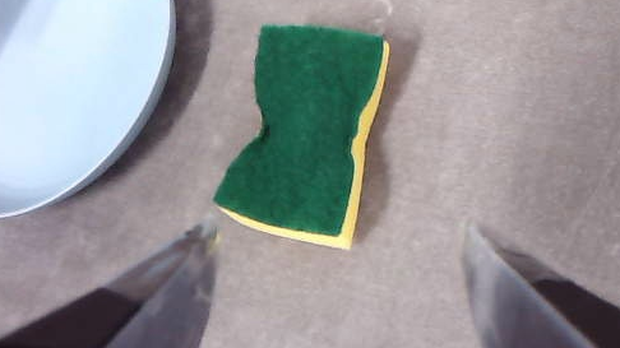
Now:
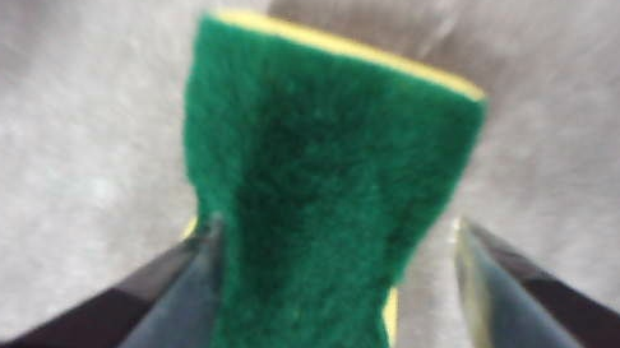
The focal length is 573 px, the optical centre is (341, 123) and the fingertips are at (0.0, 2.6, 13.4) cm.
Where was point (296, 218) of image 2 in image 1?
[302, 97]
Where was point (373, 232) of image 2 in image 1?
[339, 102]
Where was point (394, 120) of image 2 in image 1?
[343, 50]
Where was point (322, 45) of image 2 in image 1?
[311, 25]
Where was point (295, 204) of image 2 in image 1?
[301, 91]
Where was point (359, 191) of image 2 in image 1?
[331, 83]
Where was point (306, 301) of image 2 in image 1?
[309, 133]
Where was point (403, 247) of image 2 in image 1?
[355, 110]
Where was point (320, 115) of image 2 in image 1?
[311, 52]
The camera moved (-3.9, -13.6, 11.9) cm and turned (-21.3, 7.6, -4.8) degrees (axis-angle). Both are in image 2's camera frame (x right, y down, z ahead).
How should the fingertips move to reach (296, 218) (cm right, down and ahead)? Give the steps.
In image 1: (302, 97)
Lens distortion: small
Without the rotation = (302, 97) rotated by (21.3, -7.6, 4.8) degrees = (228, -141)
Parallax in y = -141 - 218 = -359 px
Pixels from centre = -141 - 123 = -264 px
Depth = (focal length * move down - pixels from centre * move ahead) / parallax = (573 * (-13.6) - (-264) * 11.9) / (-359) = (-7792.8 - (-3141.6)) / (-359) = -4651.2 / (-359) = 13.0 cm
Right of the camera = (x - centre x) * depth / focal length = (296 - 341) * 13.0 / 573 = -1.0 cm
Down from the camera = (y - centre y) * depth / focal length = (218 - 123) * 13.0 / 573 = 2.2 cm
Offset = (right, down, depth) - fingertips = (-1.0, 2.2, 13.0) - (0.0, 2.6, 13.4) = (-1.0, -0.4, -0.4) cm
If I closed now, would that point be between the fingertips? yes
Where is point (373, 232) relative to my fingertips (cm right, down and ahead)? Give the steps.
In image 1: (339, 102)
Lens distortion: small
Without the rotation = (339, 102) rotated by (21.3, -7.6, 4.8) degrees = (270, -130)
Parallax in y = -130 - 232 = -362 px
Pixels from centre = -130 - 123 = -253 px
Depth = (focal length * move down - pixels from centre * move ahead) / parallax = (573 * (-13.6) - (-253) * 11.9) / (-362) = (-7792.8 - (-3010.7)) / (-362) = -4782.1 / (-362) = 13.2 cm
Right of the camera = (x - centre x) * depth / focal length = (373 - 341) * 13.2 / 573 = 0.7 cm
Down from the camera = (y - centre y) * depth / focal length = (232 - 123) * 13.2 / 573 = 2.5 cm
Offset = (right, down, depth) - fingertips = (0.7, 2.5, 13.2) - (0.0, 2.6, 13.4) = (0.7, -0.1, -0.2) cm
If I closed now, would that point be between the fingertips? yes
